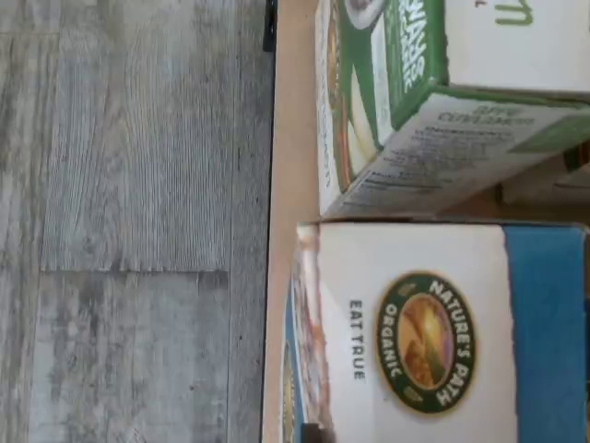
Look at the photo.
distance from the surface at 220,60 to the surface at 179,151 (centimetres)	7.8
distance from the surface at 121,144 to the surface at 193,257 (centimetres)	9.9
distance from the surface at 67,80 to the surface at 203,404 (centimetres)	25.6
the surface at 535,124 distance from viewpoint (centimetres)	15.3
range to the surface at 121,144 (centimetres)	41.1
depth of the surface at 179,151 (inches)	16.3
